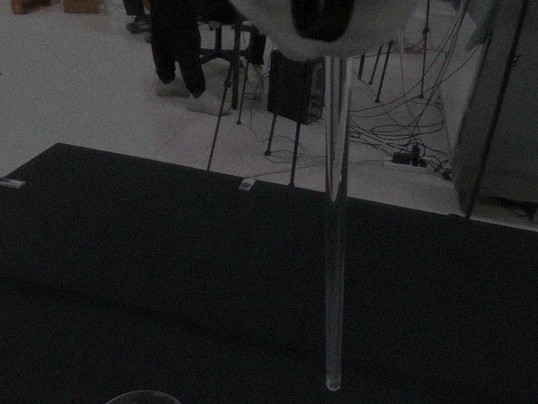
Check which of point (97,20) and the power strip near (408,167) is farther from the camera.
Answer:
point (97,20)
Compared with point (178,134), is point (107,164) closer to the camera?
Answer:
yes
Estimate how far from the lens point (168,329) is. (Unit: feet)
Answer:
1.8
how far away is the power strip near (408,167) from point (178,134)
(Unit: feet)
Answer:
4.0
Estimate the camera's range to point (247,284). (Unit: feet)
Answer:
2.0
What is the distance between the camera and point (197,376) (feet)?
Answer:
1.6
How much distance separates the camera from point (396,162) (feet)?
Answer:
8.7
